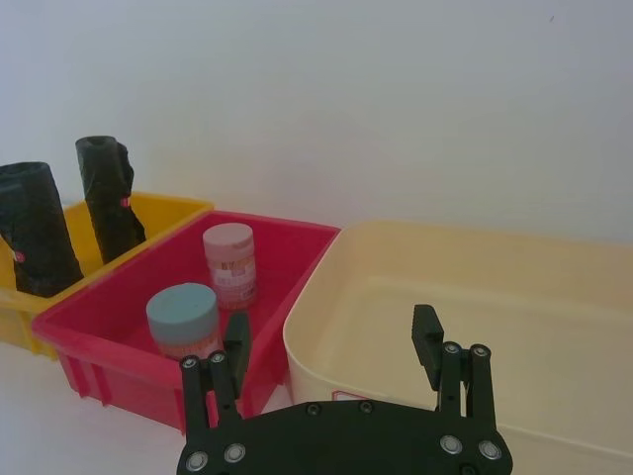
foreground pick, the cream tub at (x=514, y=268) vs pixel (x=306, y=171):
the cream tub at (x=514, y=268)
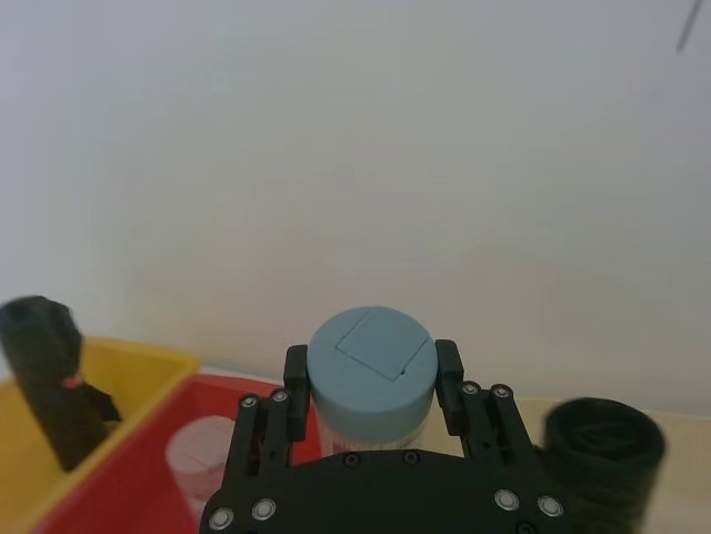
foreground pick, the grey-blue lid at (x=369, y=373) vs pixel (x=544, y=124):
the grey-blue lid at (x=369, y=373)
